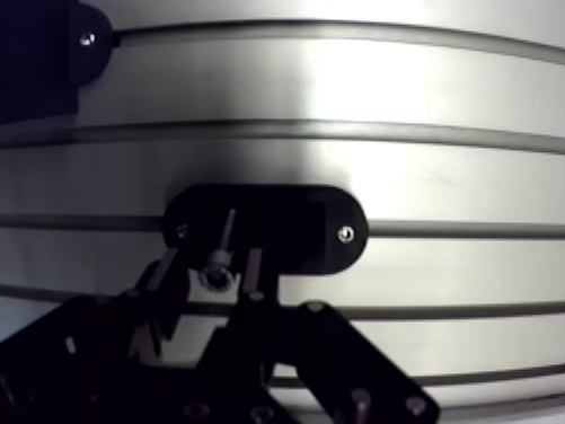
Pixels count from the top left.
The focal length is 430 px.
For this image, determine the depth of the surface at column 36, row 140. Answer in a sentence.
The estimated depth of the surface at column 36, row 140 from the camera is 8.7 in.
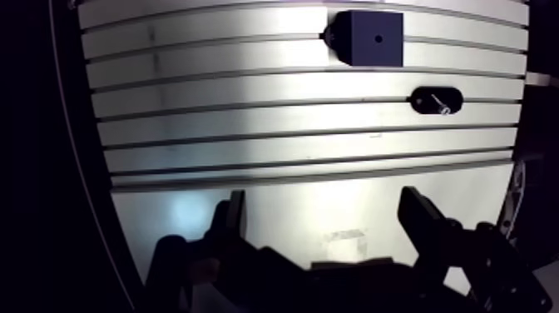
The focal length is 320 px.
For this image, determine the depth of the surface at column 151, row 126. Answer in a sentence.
The estimated depth of the surface at column 151, row 126 from the camera is 19.1 in.
